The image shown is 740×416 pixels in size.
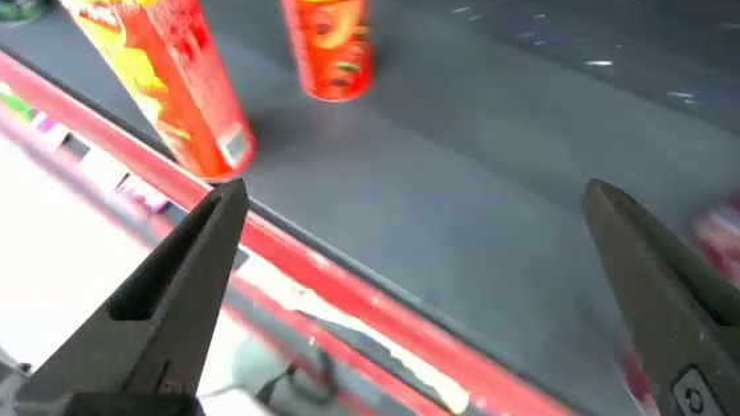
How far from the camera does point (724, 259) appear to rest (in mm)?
301

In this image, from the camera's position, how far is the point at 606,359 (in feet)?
0.952

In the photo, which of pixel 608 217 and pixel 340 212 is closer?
pixel 608 217

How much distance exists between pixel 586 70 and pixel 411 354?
0.324 m

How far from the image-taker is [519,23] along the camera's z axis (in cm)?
43.6

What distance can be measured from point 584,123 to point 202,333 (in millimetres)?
400

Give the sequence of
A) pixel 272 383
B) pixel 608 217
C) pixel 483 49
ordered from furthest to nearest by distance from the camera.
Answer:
pixel 272 383, pixel 483 49, pixel 608 217

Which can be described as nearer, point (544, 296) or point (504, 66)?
point (544, 296)

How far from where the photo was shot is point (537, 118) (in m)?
0.405

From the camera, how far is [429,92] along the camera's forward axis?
42.6 centimetres

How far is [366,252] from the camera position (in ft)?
1.108

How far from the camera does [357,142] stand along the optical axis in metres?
0.395

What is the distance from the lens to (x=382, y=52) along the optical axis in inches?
17.94

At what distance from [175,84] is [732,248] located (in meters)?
0.389

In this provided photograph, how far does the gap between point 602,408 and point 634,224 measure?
9.19 inches

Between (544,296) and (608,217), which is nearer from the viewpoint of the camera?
(608,217)

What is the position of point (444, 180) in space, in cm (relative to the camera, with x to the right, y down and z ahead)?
(6.3, -2.3, 37.1)

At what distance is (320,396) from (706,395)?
1102 mm

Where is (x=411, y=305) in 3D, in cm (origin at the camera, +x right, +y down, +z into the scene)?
(3.0, 7.0, 31.4)

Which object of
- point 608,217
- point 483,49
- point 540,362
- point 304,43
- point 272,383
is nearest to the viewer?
point 608,217

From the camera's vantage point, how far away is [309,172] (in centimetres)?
37.9

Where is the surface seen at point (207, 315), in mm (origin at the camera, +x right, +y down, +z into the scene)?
(-35, 24, 96)

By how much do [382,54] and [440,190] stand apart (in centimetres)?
17.5
